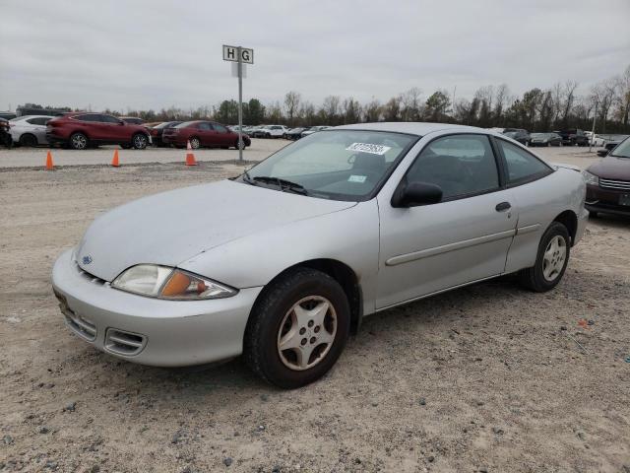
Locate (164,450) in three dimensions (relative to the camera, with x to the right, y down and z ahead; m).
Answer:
(-0.70, 1.00, 2.40)

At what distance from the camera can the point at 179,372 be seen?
298cm

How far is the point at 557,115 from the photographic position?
70875 millimetres

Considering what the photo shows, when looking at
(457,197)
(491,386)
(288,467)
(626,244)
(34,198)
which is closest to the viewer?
(288,467)

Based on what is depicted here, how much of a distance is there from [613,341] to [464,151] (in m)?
1.77

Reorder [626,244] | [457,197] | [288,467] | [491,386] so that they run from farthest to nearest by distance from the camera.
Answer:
[626,244], [457,197], [491,386], [288,467]

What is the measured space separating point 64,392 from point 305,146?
251 cm

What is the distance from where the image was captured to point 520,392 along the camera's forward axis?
9.84 feet

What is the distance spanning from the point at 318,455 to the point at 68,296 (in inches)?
61.9

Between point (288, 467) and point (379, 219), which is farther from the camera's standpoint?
point (379, 219)

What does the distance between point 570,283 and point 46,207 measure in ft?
23.6

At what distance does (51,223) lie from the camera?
266 inches

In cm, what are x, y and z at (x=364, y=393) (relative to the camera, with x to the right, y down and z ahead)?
(28, 90, 294)

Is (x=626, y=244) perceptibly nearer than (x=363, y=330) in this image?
No

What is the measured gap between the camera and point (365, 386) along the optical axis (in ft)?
9.89

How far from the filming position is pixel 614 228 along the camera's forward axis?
7949 millimetres

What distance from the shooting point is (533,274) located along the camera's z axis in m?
4.54

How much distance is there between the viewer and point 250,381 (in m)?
3.02

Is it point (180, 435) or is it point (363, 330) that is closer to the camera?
point (180, 435)

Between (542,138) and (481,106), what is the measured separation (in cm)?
3329

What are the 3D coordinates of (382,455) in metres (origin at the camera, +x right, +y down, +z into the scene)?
(0.32, 1.03, 2.41)

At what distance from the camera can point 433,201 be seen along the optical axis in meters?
3.39

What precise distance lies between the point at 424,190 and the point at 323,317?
103 centimetres
